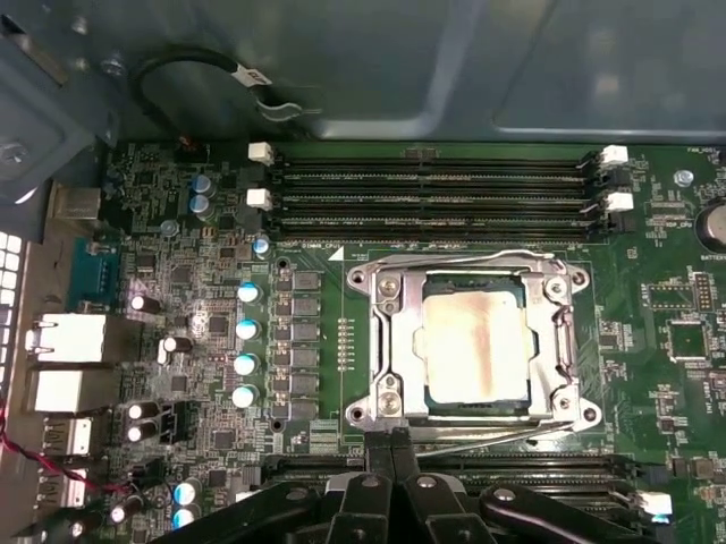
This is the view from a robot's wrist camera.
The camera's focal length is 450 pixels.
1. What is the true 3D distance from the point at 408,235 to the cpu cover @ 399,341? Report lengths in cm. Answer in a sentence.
The distance from the point at 408,235 to the cpu cover @ 399,341 is 4.5 cm.
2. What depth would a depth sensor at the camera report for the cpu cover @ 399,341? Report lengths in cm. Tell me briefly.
The scene depth at the cpu cover @ 399,341 is 18.0 cm.
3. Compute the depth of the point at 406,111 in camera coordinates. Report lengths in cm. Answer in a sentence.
The range from the camera to the point at 406,111 is 18.7 cm.
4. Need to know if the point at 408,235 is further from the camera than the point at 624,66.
yes
